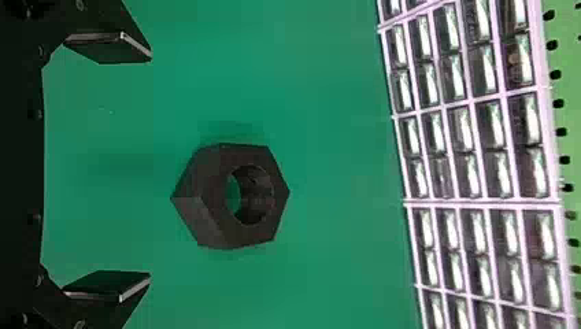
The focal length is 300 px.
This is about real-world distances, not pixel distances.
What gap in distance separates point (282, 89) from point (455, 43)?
0.304 meters

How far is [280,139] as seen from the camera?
35.0 cm

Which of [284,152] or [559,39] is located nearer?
[284,152]

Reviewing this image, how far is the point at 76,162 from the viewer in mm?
207

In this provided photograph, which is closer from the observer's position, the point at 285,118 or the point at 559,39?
the point at 285,118

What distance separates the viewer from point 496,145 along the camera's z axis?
0.450 m

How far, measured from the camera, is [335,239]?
40.7cm

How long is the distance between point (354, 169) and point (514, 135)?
24.0cm

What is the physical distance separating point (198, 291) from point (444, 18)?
52.1cm

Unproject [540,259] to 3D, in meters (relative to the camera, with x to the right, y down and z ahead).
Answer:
(0.367, 0.137, 0.432)

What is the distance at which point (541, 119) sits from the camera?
40.7 cm

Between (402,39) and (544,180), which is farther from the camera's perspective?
(402,39)

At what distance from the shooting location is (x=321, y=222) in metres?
0.390

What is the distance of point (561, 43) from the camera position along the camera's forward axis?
0.492m

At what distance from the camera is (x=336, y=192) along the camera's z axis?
16.55 inches

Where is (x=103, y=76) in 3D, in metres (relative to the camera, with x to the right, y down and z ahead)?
(-0.144, -0.070, 0.224)

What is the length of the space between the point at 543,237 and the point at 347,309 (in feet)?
0.993

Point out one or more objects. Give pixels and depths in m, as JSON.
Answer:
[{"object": "black hexagonal nut", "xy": [210, 204], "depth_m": 0.222}]
